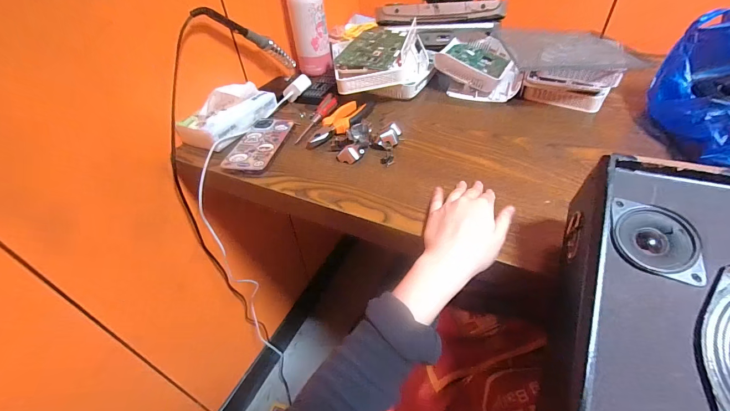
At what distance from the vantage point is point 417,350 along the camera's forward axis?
0.286m

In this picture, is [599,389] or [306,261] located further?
[306,261]

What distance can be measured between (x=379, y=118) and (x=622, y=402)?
1.511 ft

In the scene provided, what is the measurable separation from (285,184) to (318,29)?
0.371 meters

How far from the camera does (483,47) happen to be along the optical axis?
657mm

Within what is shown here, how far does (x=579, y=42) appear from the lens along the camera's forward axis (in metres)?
0.564

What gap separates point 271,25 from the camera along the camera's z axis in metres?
0.620

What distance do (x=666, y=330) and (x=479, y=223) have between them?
0.155 m

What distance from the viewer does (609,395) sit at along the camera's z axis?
0.673 ft

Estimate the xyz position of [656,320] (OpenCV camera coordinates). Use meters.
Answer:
(0.194, 0.077, 0.216)

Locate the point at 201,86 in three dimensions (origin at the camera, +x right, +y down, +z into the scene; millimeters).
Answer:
(-266, -193, 529)

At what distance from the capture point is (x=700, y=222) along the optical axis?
0.231m

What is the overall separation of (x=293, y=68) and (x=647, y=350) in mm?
680

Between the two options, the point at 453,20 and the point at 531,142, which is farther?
the point at 453,20

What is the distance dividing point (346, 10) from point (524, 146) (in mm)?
649

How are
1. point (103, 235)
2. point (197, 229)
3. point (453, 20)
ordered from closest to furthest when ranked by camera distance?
point (103, 235), point (197, 229), point (453, 20)

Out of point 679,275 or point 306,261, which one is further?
point 306,261

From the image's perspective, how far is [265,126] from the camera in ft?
1.759

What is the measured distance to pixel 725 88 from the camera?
1.553ft

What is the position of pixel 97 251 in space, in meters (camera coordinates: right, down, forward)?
(-0.379, 0.065, 0.460)

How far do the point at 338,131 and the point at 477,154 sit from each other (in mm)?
214

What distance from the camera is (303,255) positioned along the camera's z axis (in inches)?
39.49

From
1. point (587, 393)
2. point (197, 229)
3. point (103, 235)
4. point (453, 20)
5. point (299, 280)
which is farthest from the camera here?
point (299, 280)
